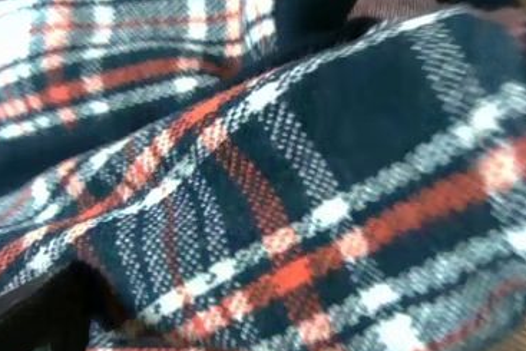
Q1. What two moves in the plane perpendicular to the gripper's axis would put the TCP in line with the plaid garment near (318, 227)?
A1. 1 millimetre to the left and 22 millimetres up

